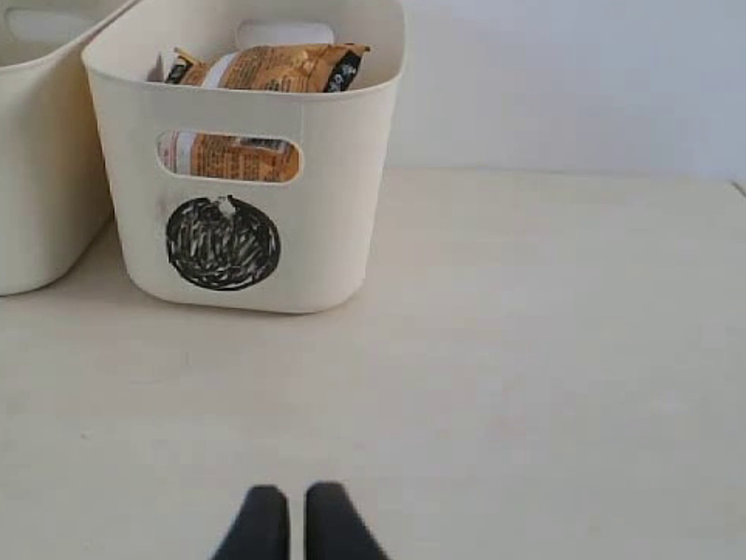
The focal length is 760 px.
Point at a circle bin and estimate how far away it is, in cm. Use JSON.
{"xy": [311, 221], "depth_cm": 43.0}
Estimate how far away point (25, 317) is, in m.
0.47
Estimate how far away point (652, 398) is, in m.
0.42
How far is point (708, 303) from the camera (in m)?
0.51
